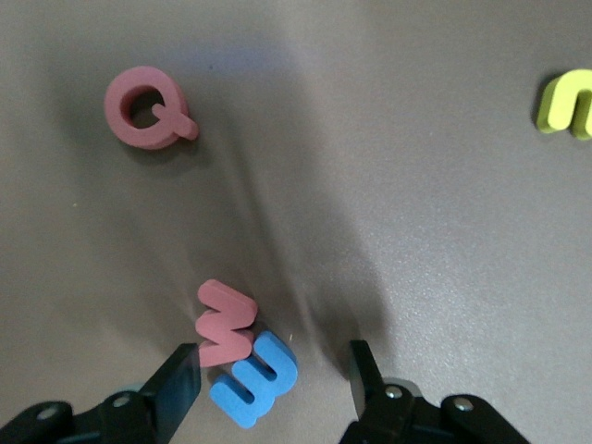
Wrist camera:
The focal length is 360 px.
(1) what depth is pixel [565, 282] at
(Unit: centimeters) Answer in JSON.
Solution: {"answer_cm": 14.9}
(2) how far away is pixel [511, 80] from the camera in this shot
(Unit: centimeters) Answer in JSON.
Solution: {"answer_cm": 14.7}
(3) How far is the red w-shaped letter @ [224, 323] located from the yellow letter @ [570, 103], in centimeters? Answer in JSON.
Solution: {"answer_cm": 16.3}
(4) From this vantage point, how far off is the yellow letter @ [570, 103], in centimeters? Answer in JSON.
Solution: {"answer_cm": 13.8}
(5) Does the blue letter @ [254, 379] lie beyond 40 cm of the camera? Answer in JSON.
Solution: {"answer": false}
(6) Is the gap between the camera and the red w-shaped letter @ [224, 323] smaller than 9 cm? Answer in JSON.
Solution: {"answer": false}
